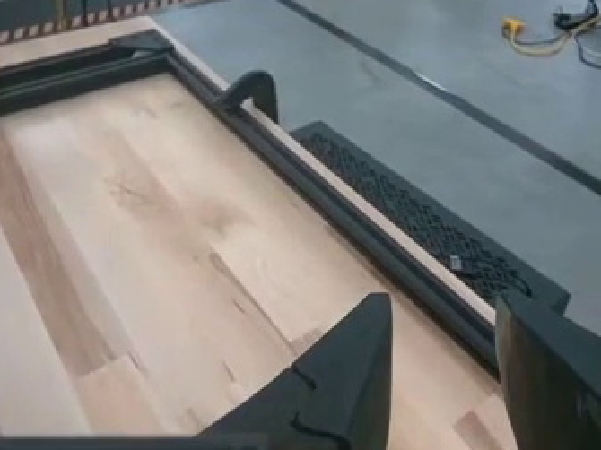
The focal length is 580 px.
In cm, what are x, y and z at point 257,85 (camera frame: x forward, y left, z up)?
(64.0, 4.4, 15.2)

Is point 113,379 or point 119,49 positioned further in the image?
point 119,49

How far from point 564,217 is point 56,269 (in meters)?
1.611

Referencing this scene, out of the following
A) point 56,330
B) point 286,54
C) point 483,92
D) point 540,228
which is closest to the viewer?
point 56,330

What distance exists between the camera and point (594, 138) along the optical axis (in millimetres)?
2050

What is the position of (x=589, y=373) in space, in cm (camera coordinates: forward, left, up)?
(6.7, -3.5, -1.8)

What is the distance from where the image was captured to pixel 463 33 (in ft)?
9.133

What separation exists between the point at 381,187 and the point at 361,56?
1.855 meters

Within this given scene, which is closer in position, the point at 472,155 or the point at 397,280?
the point at 397,280

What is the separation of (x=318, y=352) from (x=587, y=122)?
7.816 feet

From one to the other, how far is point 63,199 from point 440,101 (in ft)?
6.486

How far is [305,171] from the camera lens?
0.543m

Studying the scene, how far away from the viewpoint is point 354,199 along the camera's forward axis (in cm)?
50.3

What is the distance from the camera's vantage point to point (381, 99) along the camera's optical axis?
2337 millimetres

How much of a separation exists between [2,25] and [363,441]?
3.312 metres

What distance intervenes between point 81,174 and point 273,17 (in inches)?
102.68

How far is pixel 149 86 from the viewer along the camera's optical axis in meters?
0.704

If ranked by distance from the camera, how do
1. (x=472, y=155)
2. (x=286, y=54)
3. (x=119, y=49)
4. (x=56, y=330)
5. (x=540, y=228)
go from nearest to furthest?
(x=56, y=330) < (x=119, y=49) < (x=540, y=228) < (x=472, y=155) < (x=286, y=54)

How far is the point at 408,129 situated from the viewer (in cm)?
215.6

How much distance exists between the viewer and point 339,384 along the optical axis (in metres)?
0.070

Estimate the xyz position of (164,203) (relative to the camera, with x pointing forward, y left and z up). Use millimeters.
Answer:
(540, 118, 20)

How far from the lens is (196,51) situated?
107.49 inches

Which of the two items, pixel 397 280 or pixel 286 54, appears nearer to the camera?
pixel 397 280
